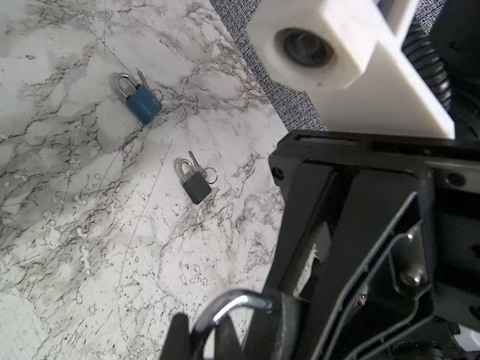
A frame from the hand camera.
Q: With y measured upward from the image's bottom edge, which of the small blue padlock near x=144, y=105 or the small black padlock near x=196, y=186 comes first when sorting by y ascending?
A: the small black padlock
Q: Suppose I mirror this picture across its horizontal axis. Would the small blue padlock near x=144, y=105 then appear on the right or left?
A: left
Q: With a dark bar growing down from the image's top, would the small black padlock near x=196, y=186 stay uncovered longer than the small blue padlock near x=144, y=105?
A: yes
